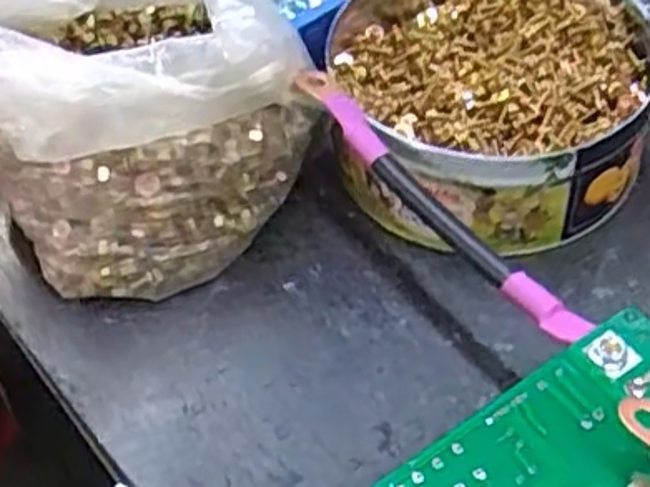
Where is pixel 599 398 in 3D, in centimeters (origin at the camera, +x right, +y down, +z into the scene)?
(9.0, 5.1, 32.0)

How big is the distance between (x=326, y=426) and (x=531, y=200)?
0.422ft

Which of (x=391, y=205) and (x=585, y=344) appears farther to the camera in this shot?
(x=391, y=205)

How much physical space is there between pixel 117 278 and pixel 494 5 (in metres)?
0.224

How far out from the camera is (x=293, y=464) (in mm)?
384

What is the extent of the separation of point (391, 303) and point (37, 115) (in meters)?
0.168

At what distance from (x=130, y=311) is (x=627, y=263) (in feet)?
0.742

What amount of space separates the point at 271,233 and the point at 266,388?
0.086 m

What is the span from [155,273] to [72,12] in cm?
13.5

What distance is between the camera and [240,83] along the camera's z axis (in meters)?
0.396

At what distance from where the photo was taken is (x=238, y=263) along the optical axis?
0.456 meters

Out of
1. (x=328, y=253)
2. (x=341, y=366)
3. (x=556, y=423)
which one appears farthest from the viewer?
(x=328, y=253)

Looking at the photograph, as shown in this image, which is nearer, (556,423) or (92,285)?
(556,423)

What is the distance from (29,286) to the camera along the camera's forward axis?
454 millimetres

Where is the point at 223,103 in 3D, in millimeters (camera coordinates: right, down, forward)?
(-41, -57, 401)

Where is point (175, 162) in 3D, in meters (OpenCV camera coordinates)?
(-0.062, -0.034, 0.411)

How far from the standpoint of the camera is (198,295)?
0.448m

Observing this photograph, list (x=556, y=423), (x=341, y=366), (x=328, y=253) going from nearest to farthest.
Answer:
(x=556, y=423) < (x=341, y=366) < (x=328, y=253)

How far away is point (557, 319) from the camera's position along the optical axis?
350 mm

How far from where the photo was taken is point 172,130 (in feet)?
1.326

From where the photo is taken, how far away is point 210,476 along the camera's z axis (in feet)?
1.249

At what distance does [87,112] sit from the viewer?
39.7 centimetres
